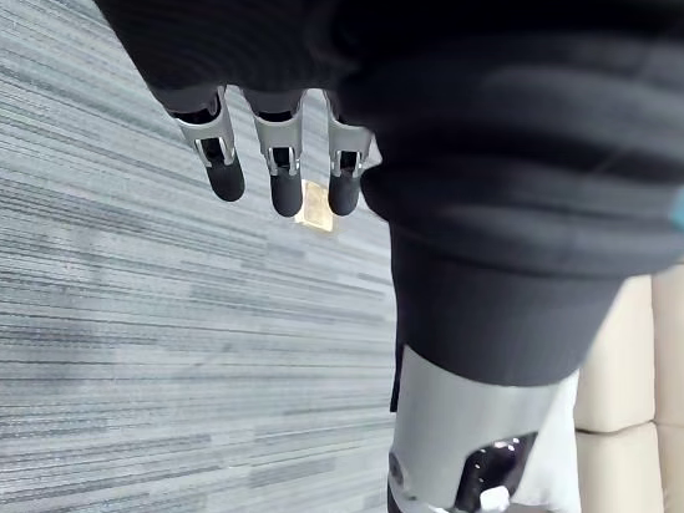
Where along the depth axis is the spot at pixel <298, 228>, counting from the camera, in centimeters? Roughly 73.8 cm from the viewpoint.
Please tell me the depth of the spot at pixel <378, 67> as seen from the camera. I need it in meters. Looks like 0.063 m.
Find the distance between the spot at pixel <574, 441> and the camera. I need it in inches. 36.3 in, roughly.
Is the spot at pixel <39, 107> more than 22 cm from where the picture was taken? yes
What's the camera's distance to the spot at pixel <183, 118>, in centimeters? Looks like 13.1 cm.
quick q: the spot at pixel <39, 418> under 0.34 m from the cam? no
